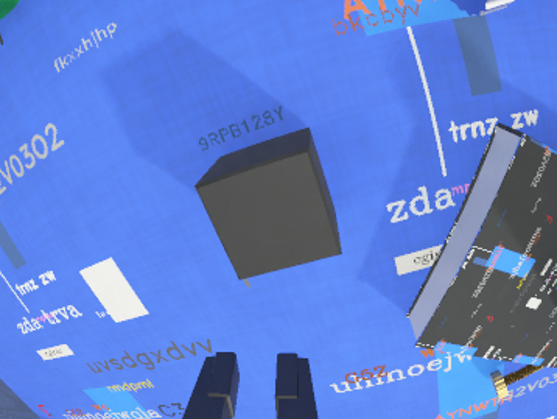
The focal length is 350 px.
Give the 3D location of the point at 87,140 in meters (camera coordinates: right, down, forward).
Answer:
(-0.111, -0.044, 0.182)

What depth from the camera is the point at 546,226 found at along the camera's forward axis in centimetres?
14.8

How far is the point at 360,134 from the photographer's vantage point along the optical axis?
0.560 ft

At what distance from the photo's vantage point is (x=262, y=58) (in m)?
0.16

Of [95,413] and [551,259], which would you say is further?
[95,413]

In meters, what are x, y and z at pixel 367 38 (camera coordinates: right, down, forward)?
(0.041, -0.084, 0.151)

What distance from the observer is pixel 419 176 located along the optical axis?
176 mm

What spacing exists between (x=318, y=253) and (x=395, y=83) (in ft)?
0.30

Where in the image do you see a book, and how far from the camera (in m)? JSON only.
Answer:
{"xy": [531, 256], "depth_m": 0.156}

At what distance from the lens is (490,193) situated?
0.15 metres

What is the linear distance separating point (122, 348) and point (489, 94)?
0.31 m

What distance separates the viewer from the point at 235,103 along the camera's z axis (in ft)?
0.56

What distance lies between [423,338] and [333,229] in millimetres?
103

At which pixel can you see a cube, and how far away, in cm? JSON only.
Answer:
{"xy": [271, 204], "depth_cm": 13.8}

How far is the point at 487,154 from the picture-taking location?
165mm

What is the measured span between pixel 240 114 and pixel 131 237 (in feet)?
0.34

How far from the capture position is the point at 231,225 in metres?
0.14
